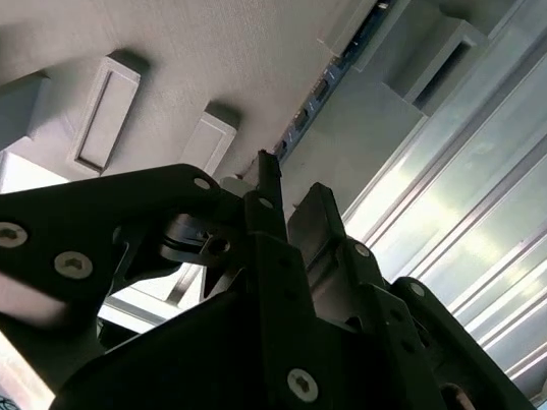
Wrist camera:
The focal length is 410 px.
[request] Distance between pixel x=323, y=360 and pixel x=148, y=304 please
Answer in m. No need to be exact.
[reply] approximately 0.21m
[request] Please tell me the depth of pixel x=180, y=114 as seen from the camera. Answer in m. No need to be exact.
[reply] approximately 0.19m
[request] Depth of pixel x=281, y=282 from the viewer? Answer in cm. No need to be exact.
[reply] approximately 9cm
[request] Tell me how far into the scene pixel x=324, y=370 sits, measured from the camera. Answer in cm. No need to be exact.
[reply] approximately 7cm
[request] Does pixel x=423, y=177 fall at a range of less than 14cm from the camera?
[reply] nope
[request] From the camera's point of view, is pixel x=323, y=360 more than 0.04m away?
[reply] yep
